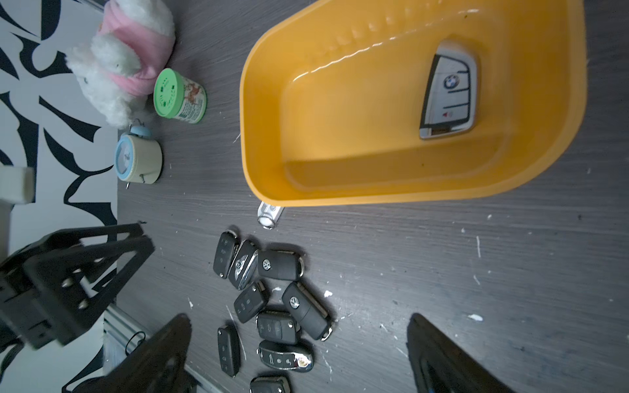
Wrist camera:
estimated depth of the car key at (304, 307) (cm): 26.0
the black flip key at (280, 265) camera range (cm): 28.1
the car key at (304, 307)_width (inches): 1.4
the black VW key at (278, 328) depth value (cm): 28.1
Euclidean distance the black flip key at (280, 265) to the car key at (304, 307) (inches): 2.2
